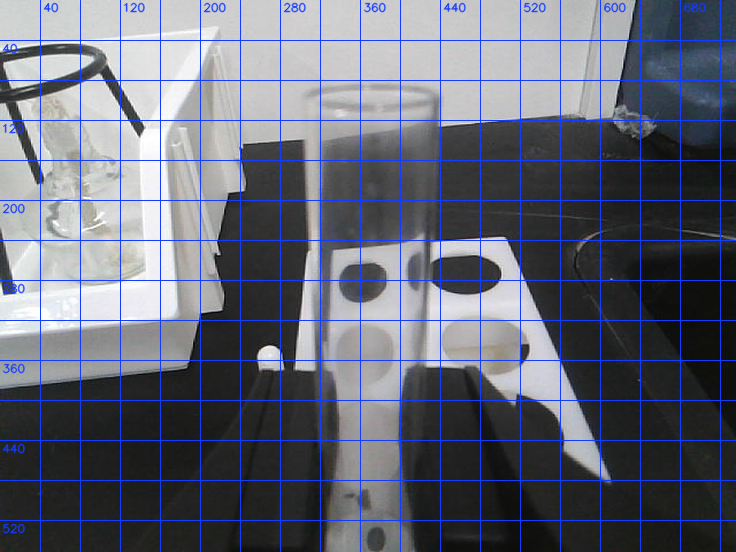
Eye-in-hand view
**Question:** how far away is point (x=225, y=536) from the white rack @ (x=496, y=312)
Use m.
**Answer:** 0.259 m

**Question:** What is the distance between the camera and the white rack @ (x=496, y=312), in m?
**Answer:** 0.311 m

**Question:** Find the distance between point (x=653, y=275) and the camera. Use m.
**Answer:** 0.353 m

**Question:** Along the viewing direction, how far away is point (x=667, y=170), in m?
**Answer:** 0.431 m

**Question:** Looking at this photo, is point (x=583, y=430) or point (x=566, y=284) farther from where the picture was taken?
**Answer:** point (x=566, y=284)

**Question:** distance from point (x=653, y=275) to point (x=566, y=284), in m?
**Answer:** 0.062 m

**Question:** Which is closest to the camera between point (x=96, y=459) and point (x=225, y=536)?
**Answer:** point (x=225, y=536)

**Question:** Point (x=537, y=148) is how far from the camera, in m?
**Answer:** 0.475 m

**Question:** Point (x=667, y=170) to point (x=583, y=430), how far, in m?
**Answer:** 0.263 m

